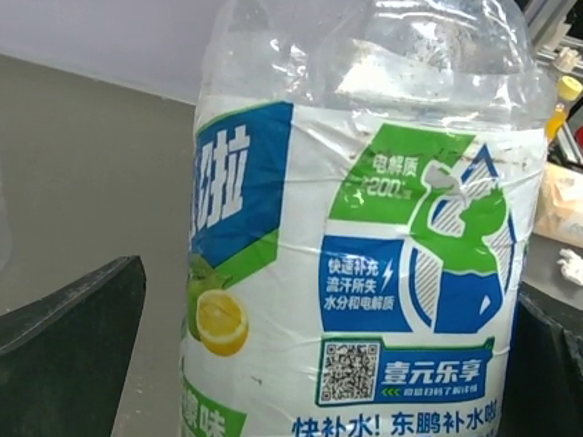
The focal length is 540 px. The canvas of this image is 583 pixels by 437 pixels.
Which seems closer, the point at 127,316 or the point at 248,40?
the point at 248,40

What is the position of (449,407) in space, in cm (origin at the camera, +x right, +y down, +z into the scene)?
(2.5, 3.0, 8.5)

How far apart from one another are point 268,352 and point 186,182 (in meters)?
0.624

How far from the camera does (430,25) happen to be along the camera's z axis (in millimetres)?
78

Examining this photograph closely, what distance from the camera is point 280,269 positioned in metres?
0.076

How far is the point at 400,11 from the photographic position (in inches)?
3.09

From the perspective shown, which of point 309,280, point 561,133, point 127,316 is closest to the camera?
point 309,280

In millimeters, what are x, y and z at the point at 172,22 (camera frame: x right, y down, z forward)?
(-164, -271, 735)

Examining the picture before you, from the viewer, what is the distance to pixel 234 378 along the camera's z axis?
0.264 feet

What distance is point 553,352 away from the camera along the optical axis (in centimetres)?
9.3

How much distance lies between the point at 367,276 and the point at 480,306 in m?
0.020

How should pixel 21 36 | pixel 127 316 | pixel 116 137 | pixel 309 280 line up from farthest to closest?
pixel 21 36, pixel 116 137, pixel 127 316, pixel 309 280

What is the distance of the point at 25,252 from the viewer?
557 mm

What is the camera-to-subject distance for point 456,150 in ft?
0.252

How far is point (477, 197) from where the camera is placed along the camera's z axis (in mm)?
79

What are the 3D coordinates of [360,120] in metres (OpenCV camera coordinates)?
(0.009, -0.013, 0.073)

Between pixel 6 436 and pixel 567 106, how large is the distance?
30.15 inches

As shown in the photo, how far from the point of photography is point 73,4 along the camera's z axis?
2.374 ft

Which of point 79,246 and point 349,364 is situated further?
point 79,246

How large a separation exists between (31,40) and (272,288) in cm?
83.2

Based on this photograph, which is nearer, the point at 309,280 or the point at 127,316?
the point at 309,280

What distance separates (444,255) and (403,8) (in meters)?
0.037

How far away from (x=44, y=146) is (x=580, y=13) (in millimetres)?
1167
